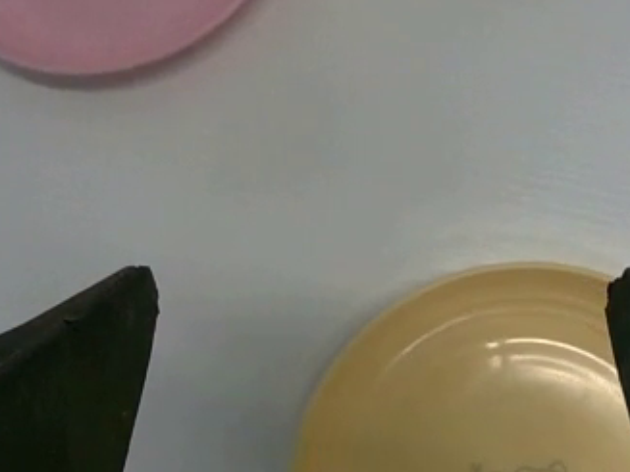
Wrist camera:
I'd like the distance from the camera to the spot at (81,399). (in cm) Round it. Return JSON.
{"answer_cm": 12}
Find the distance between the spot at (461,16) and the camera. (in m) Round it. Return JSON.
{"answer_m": 0.36}
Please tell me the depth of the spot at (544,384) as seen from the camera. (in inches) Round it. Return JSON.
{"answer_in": 13}
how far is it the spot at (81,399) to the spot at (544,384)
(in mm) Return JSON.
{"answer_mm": 246}
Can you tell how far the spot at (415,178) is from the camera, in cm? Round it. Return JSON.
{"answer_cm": 35}
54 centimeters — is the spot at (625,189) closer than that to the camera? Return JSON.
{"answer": true}
